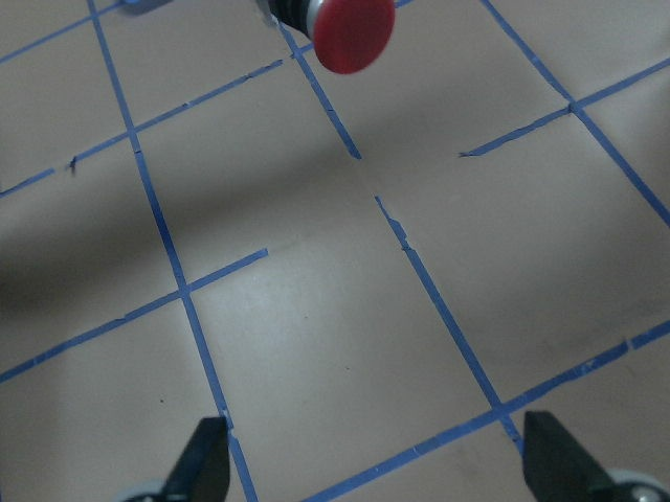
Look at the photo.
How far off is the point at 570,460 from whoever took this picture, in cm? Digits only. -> 11.7
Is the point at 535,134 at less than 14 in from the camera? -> No
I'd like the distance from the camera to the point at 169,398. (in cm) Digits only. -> 49.6
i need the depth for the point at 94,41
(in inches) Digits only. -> 27.4
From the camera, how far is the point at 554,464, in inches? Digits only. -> 4.9
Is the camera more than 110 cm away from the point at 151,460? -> No
